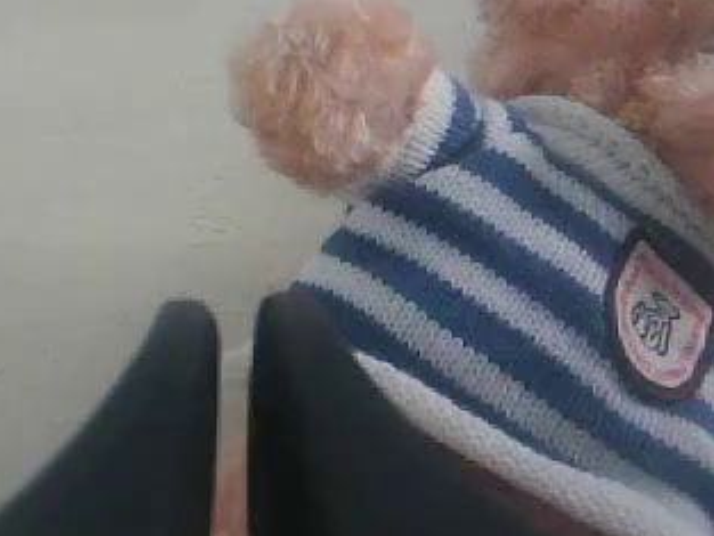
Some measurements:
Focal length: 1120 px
[INFO] measured depth of the spot at pixel (96, 206): 46 centimetres.
[INFO] the spot at pixel (96, 206) to the spot at pixel (658, 265) straight line: 26 centimetres.
[INFO] the spot at pixel (39, 309) depth from viewpoint: 41 centimetres.
[INFO] farther item, the spot at pixel (169, 5) vs the spot at pixel (658, 265): The spot at pixel (169, 5).
[INFO] the spot at pixel (708, 427) camera depth: 27 centimetres.
[INFO] the spot at pixel (487, 119) observed depth: 28 centimetres.
